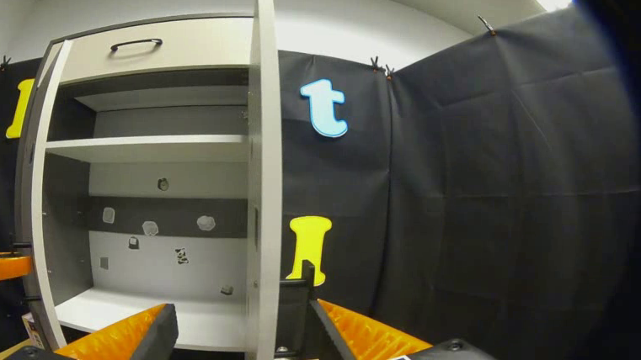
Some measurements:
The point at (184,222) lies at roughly 678 millimeters from the camera.
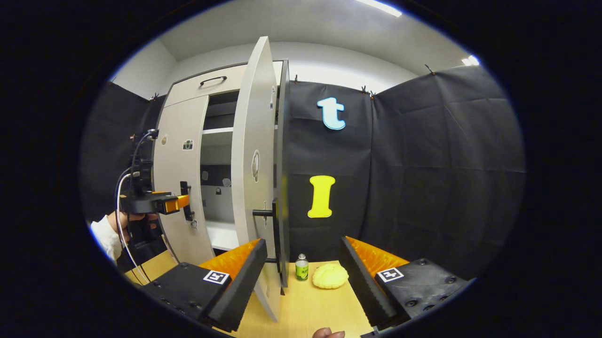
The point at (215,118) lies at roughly 671 millimeters from the camera.
